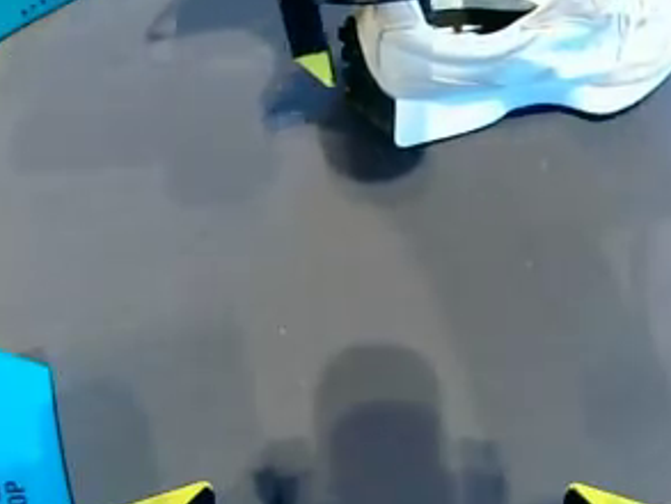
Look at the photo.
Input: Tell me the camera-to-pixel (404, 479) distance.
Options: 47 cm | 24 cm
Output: 24 cm
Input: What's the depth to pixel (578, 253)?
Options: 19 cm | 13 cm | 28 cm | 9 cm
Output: 28 cm
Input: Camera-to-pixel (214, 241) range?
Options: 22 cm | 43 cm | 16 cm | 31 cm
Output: 31 cm
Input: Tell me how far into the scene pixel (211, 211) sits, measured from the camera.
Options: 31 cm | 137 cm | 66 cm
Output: 31 cm
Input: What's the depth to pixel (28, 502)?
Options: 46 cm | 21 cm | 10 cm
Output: 21 cm
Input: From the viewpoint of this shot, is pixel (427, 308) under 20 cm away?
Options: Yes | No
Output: No
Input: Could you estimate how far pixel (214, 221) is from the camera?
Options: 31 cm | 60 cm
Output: 31 cm
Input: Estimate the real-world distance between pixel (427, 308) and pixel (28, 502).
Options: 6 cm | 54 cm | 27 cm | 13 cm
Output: 27 cm
